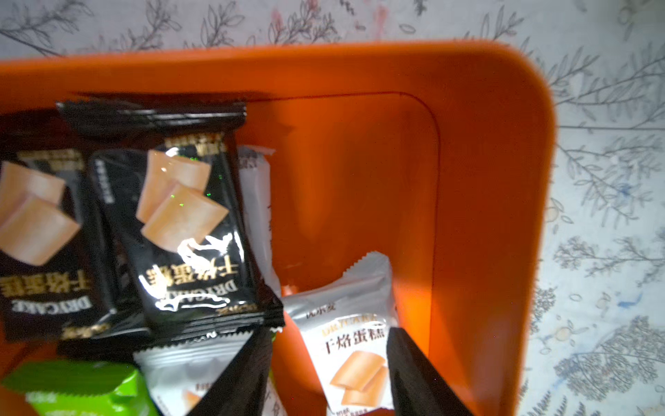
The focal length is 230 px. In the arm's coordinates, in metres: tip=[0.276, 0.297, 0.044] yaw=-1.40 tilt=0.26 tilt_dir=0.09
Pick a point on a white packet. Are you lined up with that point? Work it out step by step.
White packet: at (354, 361)
Where the gripper would land: (330, 316)
Error right in the picture ≈ 0.012 m
Error up in the picture ≈ -0.021 m
Picture right, in the arm's axes = (cos(yaw), sin(yaw)) = (cos(-1.40), sin(-1.40)) = (0.170, -0.985)
Picture up, in the arm's axes = (-sin(yaw), cos(yaw)) = (0.985, 0.170)
Move = error right · picture right + error up · picture up = 0.012 · (0.170, -0.985) + (-0.021) · (0.985, 0.170) = (-0.019, -0.015) m
Target = tip + move = (0.276, 0.297) + (-0.019, -0.015) = (0.257, 0.282) m
Distance to move = √((-0.019)² + (-0.015)²) = 0.024 m
Lined up (within 0.02 m)? 0.024 ≥ 0.02, so no
